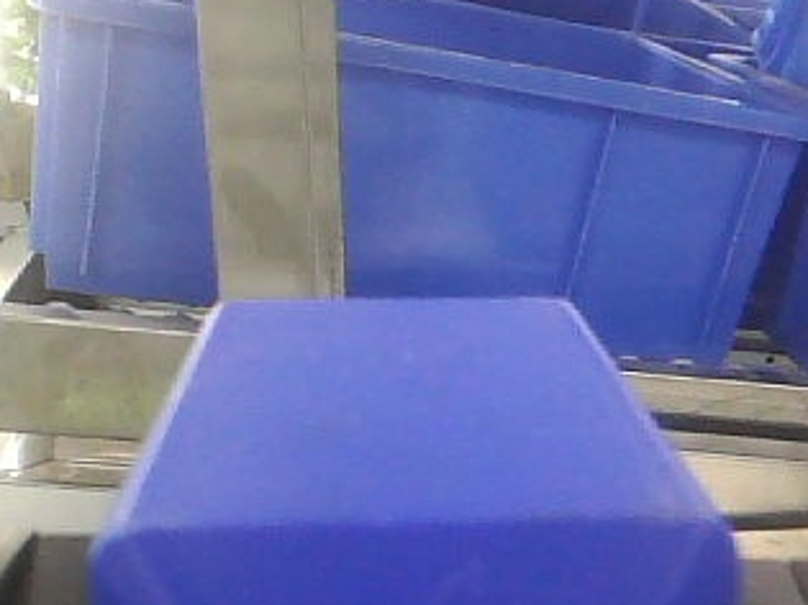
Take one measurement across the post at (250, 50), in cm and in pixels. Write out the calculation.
Real span ≈ 6.2 cm
Edges: (199, 52), (337, 47)
Span in the image = sqrt((337 - 199)^2 + (52 - 47)^2) = 138 px
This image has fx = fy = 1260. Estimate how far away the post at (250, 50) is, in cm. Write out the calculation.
Depth = focal length * real span / span in the image = 1260 * 6.2 / 138 = 56.6 cm
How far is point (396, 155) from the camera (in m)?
0.752
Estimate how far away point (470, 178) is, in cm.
76.3
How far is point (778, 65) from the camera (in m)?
0.922
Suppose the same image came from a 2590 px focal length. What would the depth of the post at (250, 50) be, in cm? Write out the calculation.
Depth = focal length * real span / span in the image = 2590 * 6.2 / 138 = 116.4 cm
